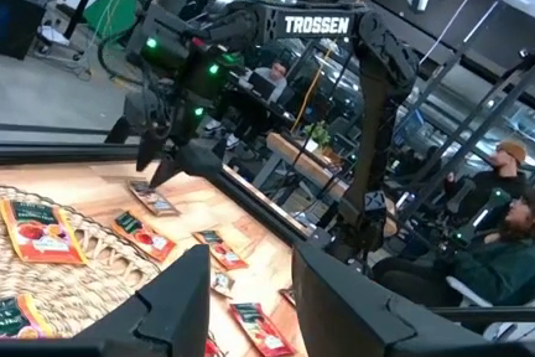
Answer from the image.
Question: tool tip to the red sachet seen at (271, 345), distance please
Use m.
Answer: 0.365

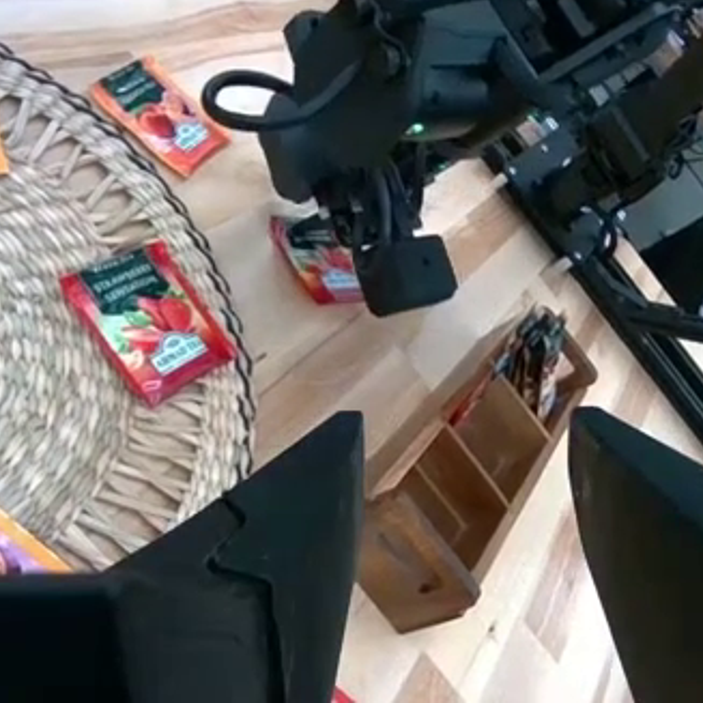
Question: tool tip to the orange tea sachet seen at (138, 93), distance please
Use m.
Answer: 0.401

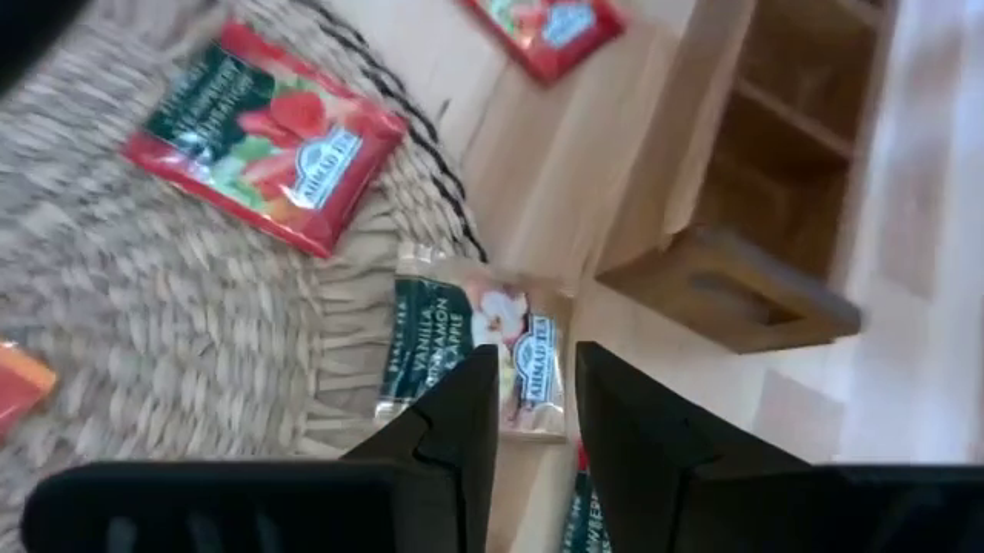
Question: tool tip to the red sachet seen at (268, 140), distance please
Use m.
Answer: 0.133

